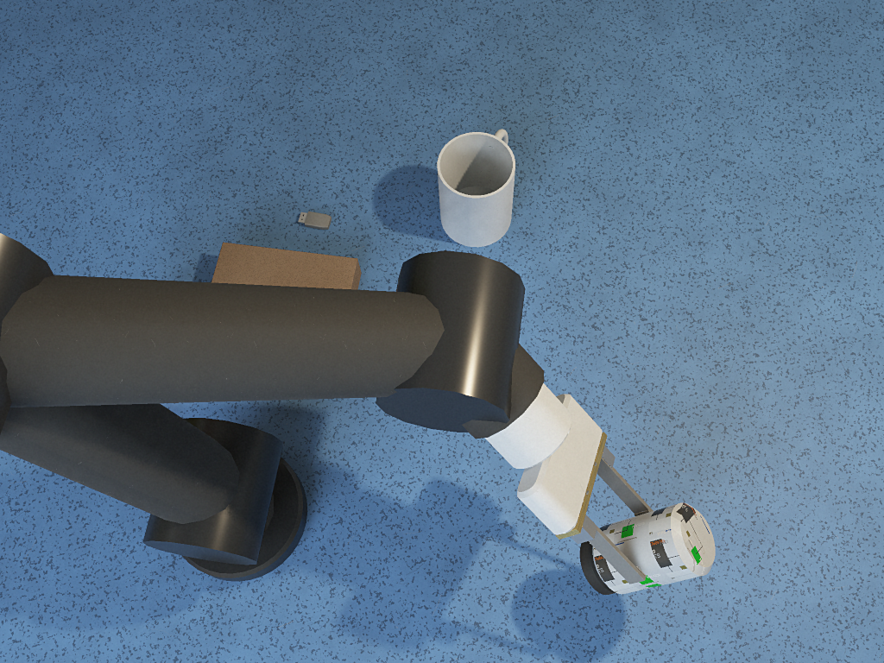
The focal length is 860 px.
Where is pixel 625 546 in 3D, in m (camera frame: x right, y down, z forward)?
(0.163, 0.192, 0.770)

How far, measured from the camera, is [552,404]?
71.7 centimetres

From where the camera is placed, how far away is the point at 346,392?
0.636 metres

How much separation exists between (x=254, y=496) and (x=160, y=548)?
111 millimetres

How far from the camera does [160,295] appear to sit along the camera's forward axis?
55.5 cm

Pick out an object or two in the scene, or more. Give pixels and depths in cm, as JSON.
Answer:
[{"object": "plug", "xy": [315, 220], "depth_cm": 107.2}, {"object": "jar", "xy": [653, 550], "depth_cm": 75.0}]

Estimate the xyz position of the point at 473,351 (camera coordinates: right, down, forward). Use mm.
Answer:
(24, 15, 657)

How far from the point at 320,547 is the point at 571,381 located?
333 millimetres

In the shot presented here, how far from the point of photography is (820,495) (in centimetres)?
92.6

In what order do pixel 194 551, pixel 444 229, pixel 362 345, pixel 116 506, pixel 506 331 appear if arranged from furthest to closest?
pixel 444 229, pixel 116 506, pixel 194 551, pixel 506 331, pixel 362 345

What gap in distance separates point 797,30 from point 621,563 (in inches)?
31.87

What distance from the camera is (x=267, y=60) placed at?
1183 millimetres

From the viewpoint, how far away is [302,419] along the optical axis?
3.212 ft

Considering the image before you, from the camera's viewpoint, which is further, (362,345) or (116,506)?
(116,506)

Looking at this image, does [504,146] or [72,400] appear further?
[504,146]

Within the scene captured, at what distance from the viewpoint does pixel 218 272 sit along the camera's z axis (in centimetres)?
101.2

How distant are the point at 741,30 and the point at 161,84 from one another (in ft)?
2.600

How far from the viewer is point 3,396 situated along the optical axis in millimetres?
501
